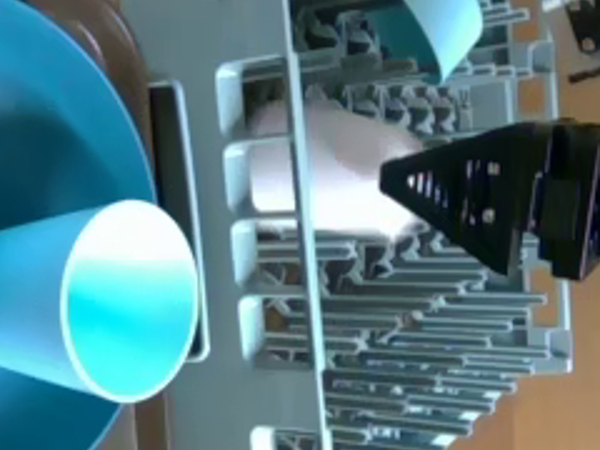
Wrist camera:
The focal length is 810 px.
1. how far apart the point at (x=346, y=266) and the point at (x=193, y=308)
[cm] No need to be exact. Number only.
28
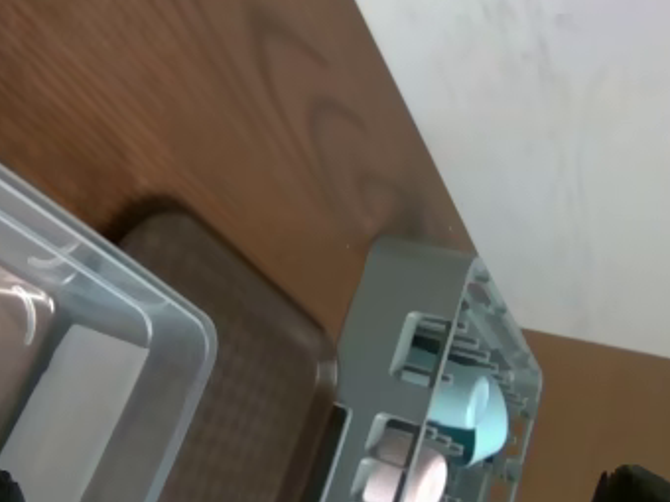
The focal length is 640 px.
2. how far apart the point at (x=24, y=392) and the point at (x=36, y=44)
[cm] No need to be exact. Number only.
17
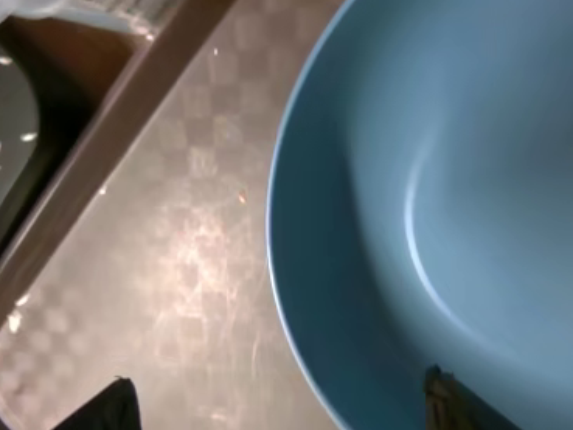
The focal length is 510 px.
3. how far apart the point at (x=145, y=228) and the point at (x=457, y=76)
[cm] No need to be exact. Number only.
14
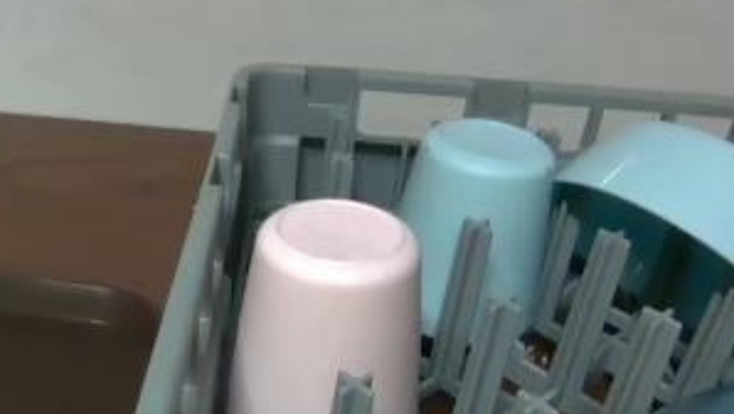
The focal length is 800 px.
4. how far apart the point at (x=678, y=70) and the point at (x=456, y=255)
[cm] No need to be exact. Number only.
33
